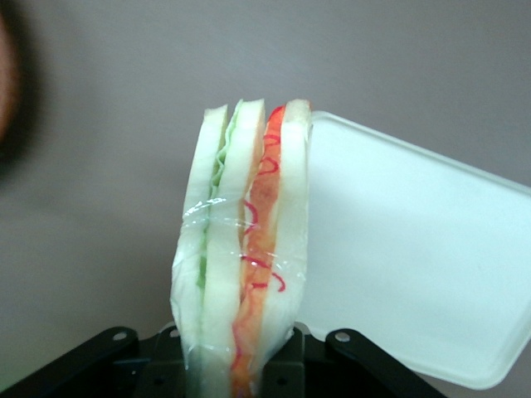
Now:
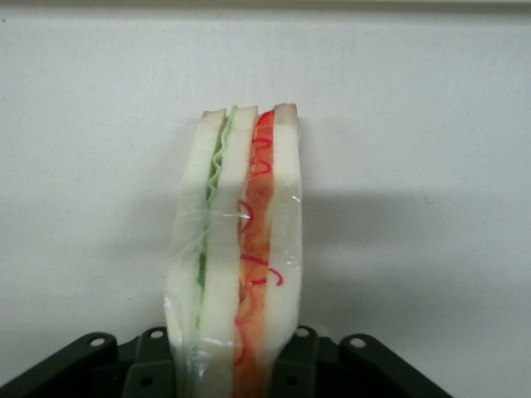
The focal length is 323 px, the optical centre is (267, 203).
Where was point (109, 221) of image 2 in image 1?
[345, 227]
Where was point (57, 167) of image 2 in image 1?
[335, 197]
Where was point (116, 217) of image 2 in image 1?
[348, 227]
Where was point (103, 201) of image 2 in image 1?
[347, 218]
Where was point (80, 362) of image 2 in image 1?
on the gripper
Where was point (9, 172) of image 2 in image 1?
[315, 192]
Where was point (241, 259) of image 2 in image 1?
moved
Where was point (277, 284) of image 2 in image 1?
moved
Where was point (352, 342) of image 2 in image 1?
on the gripper
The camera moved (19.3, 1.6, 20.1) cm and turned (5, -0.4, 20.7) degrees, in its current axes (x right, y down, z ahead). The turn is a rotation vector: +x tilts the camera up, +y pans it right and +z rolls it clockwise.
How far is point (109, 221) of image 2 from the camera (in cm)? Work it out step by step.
Match in image 1: (345, 227)
Lens distortion: small
Corrected for the turn = (345, 227) rotated by (-5, 0.4, -20.7) degrees = (356, 225)
Shift in x = 356 - 109 = 247 px
Pixels from centre = 356 - 267 = 89 px
Depth = (focal length · move right - pixels from centre · move ahead) / shift = (323 · 19.3 - 89 · 20.1) / 247 = (6233.9 - 1788.9) / 247 = 4445 / 247 = 18.0 cm
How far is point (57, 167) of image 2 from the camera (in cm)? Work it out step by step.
Match in image 1: (335, 197)
Lens distortion: small
Corrected for the turn = (335, 197) rotated by (-5, 0.4, -20.7) degrees = (336, 201)
Shift in x = 336 - 57 = 279 px
Pixels from centre = 336 - 267 = 69 px
Depth = (focal length · move right - pixels from centre · move ahead) / shift = (323 · 19.3 - 69 · 20.1) / 279 = (6233.9 - 1386.9) / 279 = 4847 / 279 = 17.4 cm
